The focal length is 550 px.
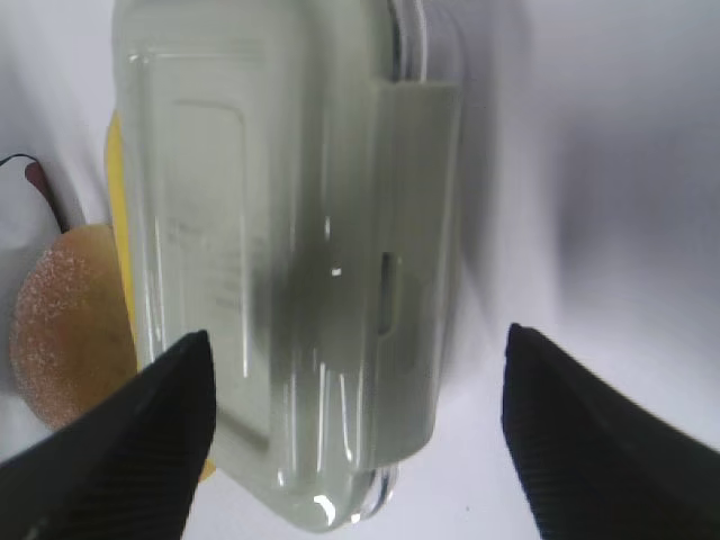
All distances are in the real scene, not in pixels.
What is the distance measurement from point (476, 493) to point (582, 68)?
5.18 inches

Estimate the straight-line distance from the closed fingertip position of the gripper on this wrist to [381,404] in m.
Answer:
0.012

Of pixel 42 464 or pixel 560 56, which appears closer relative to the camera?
pixel 42 464

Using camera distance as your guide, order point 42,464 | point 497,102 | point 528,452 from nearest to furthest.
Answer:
point 42,464 → point 528,452 → point 497,102

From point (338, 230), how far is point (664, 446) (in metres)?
0.068

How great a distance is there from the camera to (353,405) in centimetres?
12.4

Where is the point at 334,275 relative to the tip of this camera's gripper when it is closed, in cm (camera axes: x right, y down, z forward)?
(-0.5, -2.0, -0.3)

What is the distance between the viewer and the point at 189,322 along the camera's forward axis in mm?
157

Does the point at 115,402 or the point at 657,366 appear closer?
the point at 115,402

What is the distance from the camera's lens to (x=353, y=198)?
11.2 cm

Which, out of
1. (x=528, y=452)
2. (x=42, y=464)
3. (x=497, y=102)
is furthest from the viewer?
(x=497, y=102)

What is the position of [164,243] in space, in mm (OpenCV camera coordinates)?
(-56, -2, 158)

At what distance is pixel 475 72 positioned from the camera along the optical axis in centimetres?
15.3

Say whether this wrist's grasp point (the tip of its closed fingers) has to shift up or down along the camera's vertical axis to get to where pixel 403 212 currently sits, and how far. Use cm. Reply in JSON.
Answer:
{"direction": "up", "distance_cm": 3.3}

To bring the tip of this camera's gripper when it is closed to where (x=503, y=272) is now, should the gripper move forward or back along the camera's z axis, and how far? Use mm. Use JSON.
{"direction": "forward", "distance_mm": 37}

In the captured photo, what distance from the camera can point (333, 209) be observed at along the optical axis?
0.115 metres

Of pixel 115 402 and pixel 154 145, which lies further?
pixel 154 145

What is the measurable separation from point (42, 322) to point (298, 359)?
0.594 feet

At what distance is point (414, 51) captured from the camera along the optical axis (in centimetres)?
10.8

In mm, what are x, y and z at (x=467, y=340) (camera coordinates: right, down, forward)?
(32, 28, 170)

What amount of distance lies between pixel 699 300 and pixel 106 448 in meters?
0.123

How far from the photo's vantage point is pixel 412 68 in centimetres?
10.8

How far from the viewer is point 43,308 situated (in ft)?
0.834

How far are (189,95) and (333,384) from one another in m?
0.079

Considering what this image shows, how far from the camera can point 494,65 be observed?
0.148 meters

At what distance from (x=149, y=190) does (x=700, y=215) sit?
0.457 feet

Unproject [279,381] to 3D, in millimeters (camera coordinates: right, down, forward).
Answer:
(-20, 32, 133)
